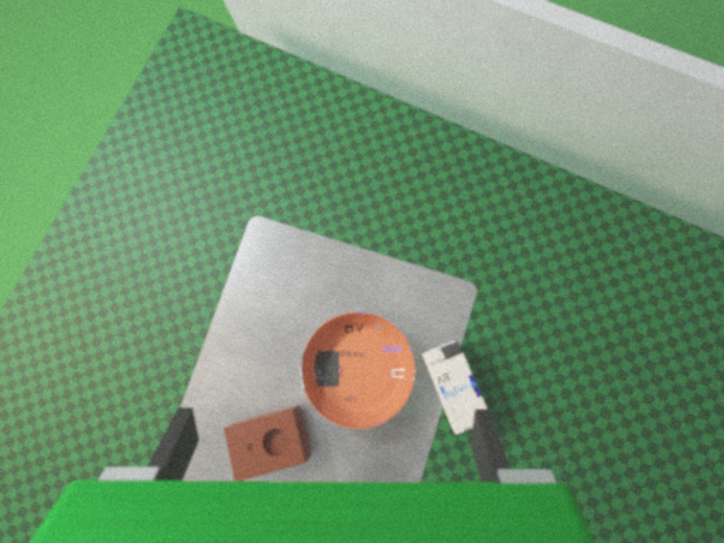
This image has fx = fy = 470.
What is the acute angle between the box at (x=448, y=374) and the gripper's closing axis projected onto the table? 68°
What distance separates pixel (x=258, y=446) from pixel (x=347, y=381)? 116 mm
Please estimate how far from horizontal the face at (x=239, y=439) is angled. 0°
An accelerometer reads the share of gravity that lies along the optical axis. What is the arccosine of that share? 10°
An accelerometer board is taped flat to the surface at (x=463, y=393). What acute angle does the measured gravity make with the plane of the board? 90°
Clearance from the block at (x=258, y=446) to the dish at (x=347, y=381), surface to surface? 19 mm
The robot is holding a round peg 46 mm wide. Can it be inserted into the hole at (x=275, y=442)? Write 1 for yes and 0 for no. 0
